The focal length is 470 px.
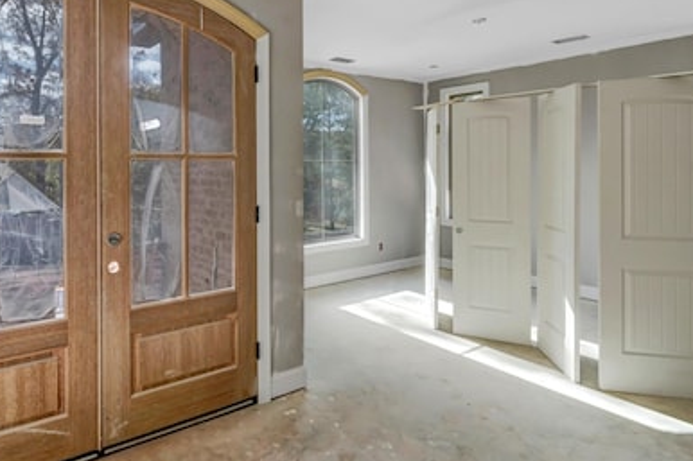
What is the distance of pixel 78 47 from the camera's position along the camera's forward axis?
185 cm

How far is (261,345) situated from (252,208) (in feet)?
2.56

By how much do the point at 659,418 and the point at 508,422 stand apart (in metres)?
0.83

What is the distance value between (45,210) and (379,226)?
14.7ft

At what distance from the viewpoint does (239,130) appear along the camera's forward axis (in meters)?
2.45

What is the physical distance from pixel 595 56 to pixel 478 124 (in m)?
1.95

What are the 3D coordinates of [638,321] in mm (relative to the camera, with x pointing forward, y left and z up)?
(3129, -1715, -524)

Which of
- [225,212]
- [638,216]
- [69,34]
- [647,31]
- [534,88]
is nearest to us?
[69,34]

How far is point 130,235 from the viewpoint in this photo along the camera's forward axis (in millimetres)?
2112

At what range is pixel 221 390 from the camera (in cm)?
255

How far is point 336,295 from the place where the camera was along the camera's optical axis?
5127 mm

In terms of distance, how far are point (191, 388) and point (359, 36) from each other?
3126 mm

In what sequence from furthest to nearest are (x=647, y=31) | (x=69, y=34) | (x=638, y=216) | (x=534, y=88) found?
(x=534, y=88), (x=647, y=31), (x=638, y=216), (x=69, y=34)

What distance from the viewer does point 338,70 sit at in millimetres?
5345

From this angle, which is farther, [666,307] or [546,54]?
[546,54]

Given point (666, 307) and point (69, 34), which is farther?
point (666, 307)

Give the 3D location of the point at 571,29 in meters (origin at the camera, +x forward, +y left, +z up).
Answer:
(4.09, -1.87, 1.72)

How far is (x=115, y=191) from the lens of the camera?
2.03m

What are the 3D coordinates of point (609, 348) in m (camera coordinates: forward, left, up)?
(3.16, -1.56, -0.70)

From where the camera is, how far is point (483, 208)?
154 inches

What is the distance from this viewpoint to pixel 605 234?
3094 mm

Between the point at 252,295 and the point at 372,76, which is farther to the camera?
the point at 372,76

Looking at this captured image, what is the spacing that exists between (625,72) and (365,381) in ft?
12.6
